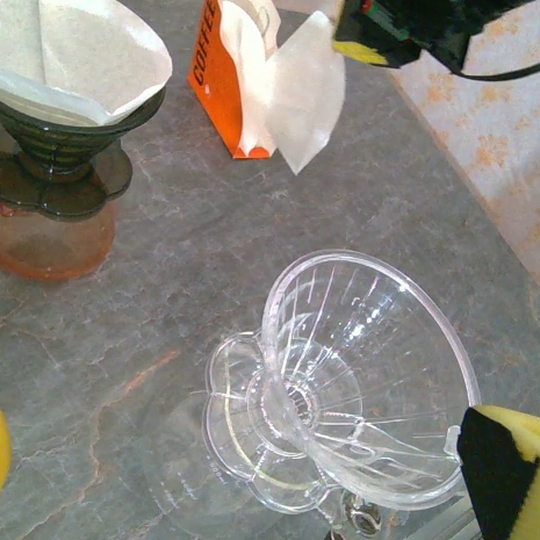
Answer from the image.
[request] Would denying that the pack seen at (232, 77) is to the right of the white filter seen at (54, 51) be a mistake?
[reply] yes
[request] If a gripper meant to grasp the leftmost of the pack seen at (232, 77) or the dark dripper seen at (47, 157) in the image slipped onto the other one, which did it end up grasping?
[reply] the pack
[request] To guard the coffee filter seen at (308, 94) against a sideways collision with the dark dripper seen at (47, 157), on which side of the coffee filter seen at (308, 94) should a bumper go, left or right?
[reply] left
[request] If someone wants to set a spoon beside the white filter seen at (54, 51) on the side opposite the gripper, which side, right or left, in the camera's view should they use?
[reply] left
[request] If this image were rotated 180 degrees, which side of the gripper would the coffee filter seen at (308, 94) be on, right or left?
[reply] left
